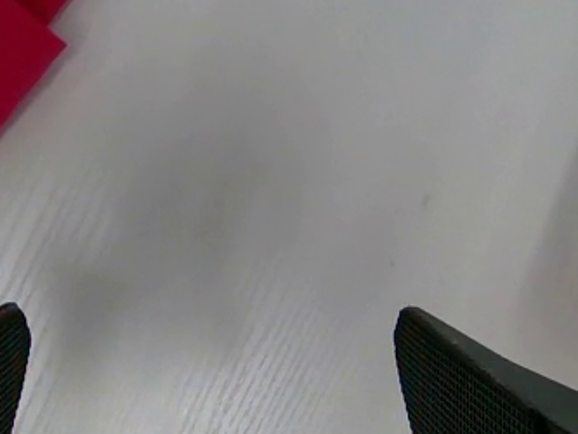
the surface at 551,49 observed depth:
29.1 cm
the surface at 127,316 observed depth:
24.9 cm
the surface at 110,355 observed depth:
24.7 cm
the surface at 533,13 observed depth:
29.0 cm
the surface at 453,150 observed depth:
28.0 cm
